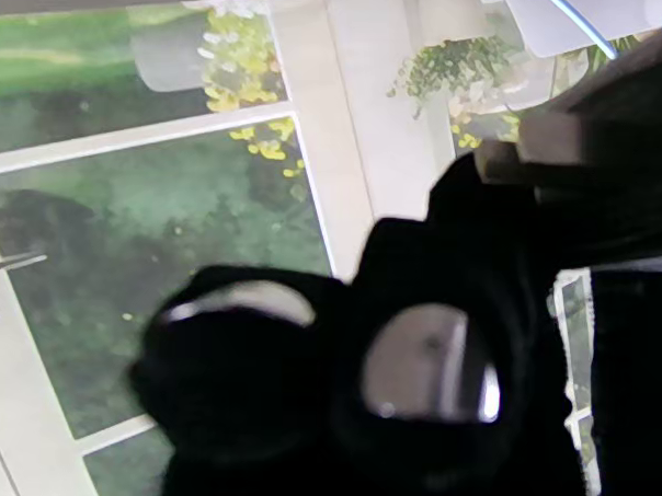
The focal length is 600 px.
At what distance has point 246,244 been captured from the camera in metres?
0.516

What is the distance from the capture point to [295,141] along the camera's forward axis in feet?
1.658

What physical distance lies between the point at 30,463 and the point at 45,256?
0.526 ft

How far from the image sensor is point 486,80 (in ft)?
1.756

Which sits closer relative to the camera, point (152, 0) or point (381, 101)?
point (152, 0)

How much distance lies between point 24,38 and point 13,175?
91 mm

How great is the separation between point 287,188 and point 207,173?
0.204ft

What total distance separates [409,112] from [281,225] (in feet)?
0.484

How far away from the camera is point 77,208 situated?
47.4cm

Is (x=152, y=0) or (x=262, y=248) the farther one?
(x=262, y=248)

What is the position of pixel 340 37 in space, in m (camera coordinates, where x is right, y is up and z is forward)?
(0.009, 0.172, 0.492)

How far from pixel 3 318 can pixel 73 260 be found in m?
0.059

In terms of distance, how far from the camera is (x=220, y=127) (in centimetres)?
48.8

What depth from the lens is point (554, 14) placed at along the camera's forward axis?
1.704 ft

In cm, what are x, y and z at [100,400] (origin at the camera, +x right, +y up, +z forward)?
(-16.9, -11.5, 51.2)

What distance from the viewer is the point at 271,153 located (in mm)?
504

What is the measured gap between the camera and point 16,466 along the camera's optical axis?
0.513m

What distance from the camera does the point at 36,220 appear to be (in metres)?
0.471

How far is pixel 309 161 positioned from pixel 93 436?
0.269 metres

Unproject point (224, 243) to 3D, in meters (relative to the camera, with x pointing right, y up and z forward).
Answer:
(-0.080, 0.004, 0.510)
